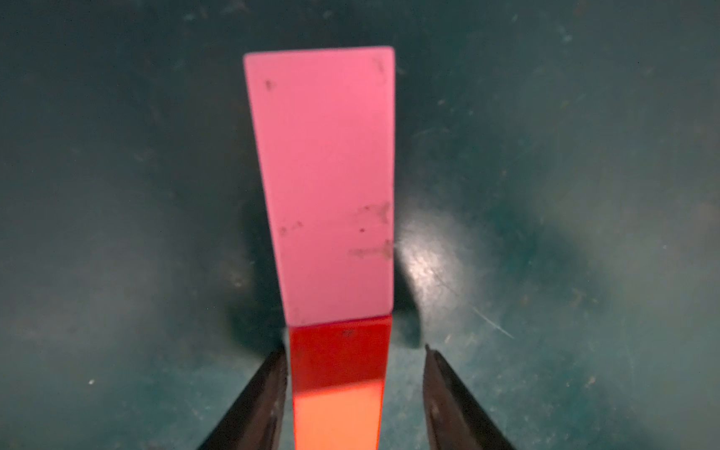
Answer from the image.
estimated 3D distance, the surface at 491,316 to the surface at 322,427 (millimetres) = 62
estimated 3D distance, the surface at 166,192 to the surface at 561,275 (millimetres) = 117
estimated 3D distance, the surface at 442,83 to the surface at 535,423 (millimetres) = 132
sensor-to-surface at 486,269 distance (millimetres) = 88
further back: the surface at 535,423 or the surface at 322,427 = surface at 535,423
